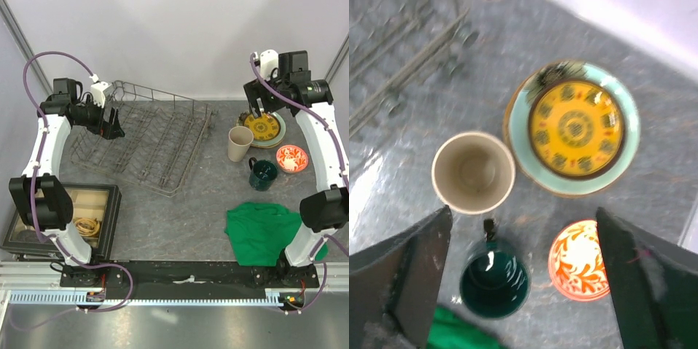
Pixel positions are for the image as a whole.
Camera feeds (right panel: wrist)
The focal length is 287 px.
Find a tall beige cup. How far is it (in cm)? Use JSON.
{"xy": [473, 172], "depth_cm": 42.9}
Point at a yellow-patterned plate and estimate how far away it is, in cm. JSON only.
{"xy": [576, 128], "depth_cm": 42.9}
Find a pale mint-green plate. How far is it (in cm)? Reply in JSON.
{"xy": [630, 123], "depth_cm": 43.0}
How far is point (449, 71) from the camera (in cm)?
42.3
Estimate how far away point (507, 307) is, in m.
0.368
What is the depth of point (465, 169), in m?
0.427
